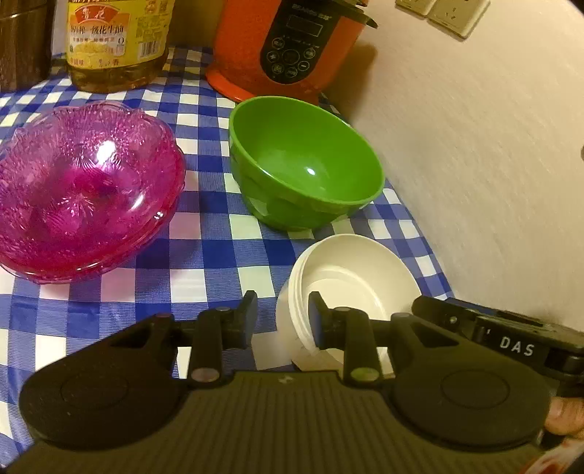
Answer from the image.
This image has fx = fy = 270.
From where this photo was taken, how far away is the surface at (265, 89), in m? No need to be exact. 0.35 metres
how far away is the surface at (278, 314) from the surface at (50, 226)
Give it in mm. 199 millimetres
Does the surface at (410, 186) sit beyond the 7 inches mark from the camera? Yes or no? yes
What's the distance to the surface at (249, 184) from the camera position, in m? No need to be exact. 0.21 metres
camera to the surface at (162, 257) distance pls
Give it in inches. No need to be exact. 8 inches
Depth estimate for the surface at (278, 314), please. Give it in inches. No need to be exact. 8 inches
